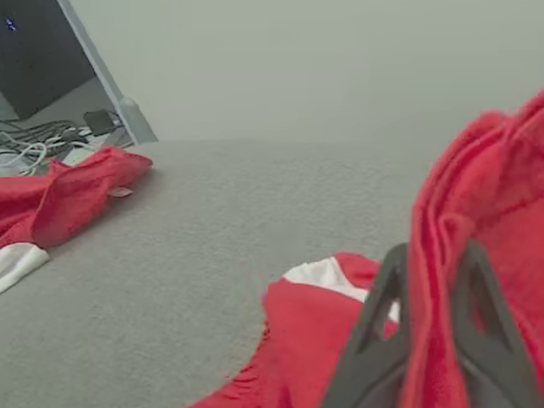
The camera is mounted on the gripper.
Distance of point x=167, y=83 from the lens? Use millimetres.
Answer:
Close to 1090 mm.
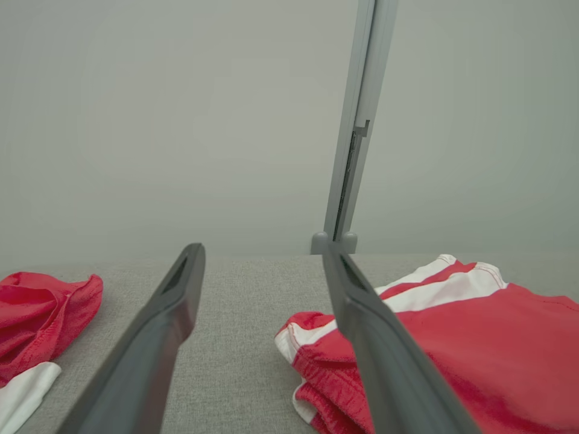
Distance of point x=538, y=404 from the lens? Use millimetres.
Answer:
Close to 159 mm.
